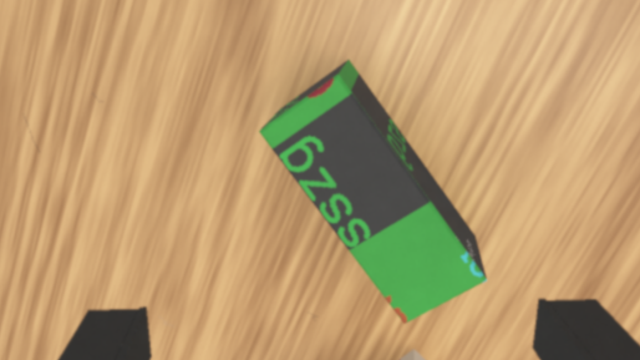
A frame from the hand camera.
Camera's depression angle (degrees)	69 deg
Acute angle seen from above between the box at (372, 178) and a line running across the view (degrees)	53 deg
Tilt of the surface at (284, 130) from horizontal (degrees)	0 deg
